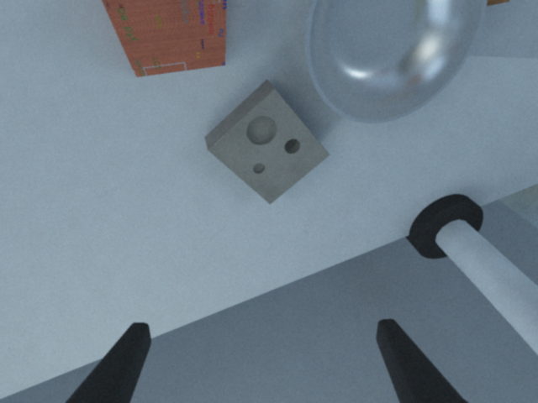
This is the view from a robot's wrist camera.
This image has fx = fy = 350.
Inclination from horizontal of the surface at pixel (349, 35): 0°
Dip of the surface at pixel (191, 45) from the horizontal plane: 44°
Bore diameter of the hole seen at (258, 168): 11 mm
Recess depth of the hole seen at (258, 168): 4 mm
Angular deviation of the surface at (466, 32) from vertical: 19°
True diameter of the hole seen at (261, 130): 25 mm
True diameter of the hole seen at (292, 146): 14 mm
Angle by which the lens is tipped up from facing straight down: 38°
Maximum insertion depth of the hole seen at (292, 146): 10 mm
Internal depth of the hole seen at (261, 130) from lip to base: 6 mm
